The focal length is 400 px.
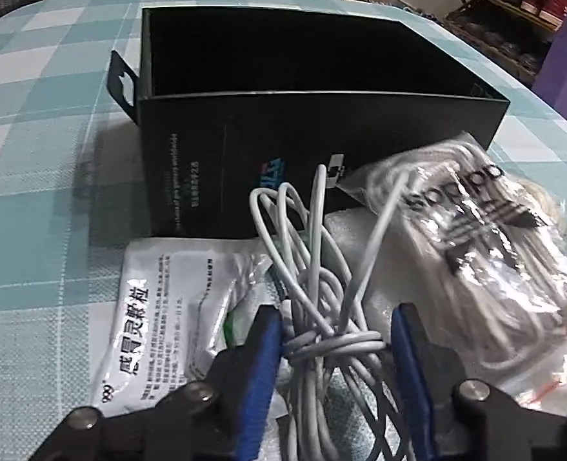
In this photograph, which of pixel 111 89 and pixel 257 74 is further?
pixel 257 74

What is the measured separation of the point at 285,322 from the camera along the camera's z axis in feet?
0.410

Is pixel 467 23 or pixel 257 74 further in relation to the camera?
pixel 467 23

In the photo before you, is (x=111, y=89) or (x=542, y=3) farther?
(x=542, y=3)

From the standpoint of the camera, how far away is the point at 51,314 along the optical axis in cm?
14.1

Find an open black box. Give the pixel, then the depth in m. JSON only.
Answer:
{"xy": [315, 120], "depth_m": 0.148}

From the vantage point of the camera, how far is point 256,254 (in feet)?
0.535

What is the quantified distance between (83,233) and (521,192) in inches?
7.66

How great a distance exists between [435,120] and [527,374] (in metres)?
0.118

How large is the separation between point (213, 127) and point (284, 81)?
139 mm

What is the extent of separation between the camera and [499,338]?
0.108 m

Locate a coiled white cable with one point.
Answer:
(335,288)

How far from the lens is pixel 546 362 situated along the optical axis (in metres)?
0.101

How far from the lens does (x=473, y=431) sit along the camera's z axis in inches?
2.51

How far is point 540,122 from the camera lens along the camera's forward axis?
1.204 ft

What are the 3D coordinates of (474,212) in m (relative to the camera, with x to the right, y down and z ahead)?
(0.071, -0.006, 0.135)

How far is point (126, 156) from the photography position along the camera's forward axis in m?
0.216

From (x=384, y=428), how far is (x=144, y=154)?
0.123m

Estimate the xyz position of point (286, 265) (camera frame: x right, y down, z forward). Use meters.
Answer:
(0.001, 0.011, 0.127)
